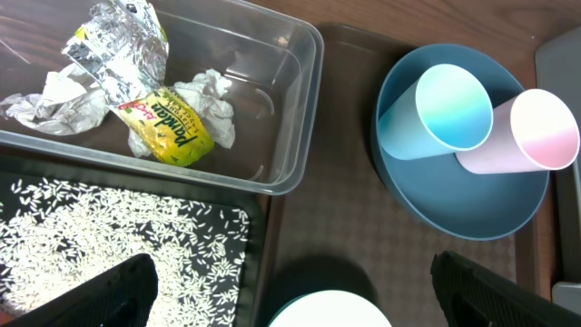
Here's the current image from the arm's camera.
Query: Is the pink cup inside a full-height crop that spans from the image's right edge to the gripper?
[1] no [2] yes
Result: [2]
Query: Should a hand pushing the pink cup toward the gripper rest on its right side, camera's view?
[1] no [2] yes
Result: [2]
Query: To set a cup down as far from the pale blue bowl at x=475, y=205 as possible, which side of the image should it go on, left or right?
[1] right [2] left
Result: [2]
